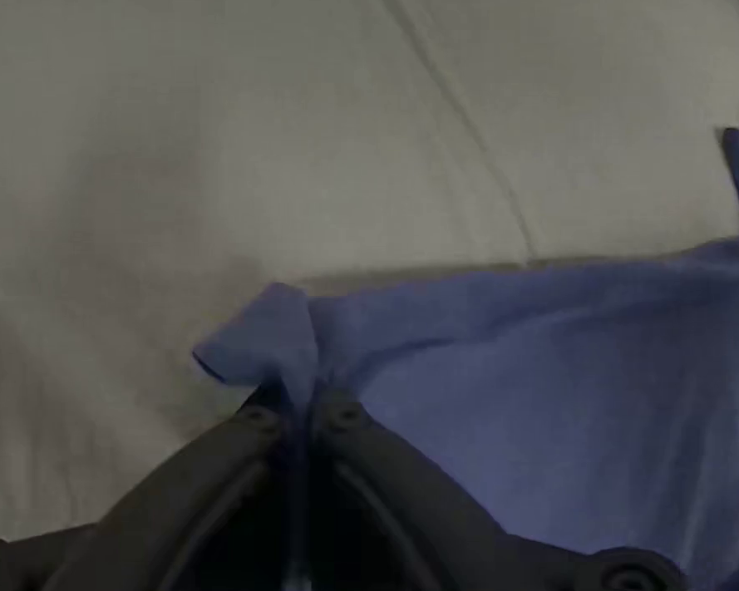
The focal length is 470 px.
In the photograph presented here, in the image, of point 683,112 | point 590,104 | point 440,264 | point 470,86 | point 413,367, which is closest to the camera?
point 413,367

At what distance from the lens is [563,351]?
18.8cm

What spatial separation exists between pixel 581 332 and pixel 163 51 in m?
0.216

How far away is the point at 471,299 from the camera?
0.178 m

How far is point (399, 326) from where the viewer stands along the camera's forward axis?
6.50 inches

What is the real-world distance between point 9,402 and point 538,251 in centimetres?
21.5

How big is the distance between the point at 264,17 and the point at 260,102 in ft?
0.182

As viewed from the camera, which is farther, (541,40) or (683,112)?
(683,112)

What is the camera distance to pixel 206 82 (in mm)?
170

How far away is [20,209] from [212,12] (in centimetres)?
12.7

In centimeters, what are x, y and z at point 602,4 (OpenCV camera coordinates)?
(22.9, -25.4, 34.9)

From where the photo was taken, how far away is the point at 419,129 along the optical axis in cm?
20.4

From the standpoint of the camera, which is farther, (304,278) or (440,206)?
(440,206)

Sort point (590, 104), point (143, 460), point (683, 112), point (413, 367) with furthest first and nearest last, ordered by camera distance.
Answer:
1. point (683, 112)
2. point (590, 104)
3. point (413, 367)
4. point (143, 460)

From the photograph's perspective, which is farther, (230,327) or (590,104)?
(590,104)

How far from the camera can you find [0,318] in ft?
0.389

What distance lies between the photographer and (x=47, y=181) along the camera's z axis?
134 mm

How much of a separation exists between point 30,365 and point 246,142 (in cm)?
11.2

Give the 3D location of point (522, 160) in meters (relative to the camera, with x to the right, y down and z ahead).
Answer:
(0.079, -0.065, 0.225)

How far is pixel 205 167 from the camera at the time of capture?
160mm

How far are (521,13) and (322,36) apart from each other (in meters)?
0.170

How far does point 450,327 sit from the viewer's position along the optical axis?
172 millimetres

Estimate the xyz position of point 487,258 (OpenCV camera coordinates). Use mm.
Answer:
(50, -14, 197)
